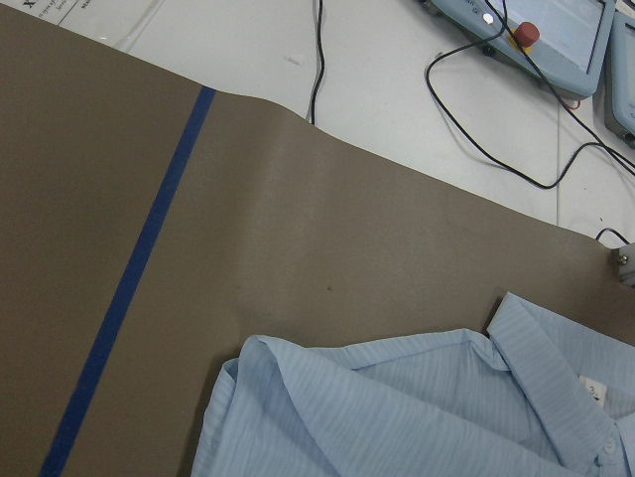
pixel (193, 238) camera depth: 11 in
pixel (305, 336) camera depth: 11 in
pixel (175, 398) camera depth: 10 in
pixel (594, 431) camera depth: 13 in
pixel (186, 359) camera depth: 10 in
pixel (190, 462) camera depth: 10 in
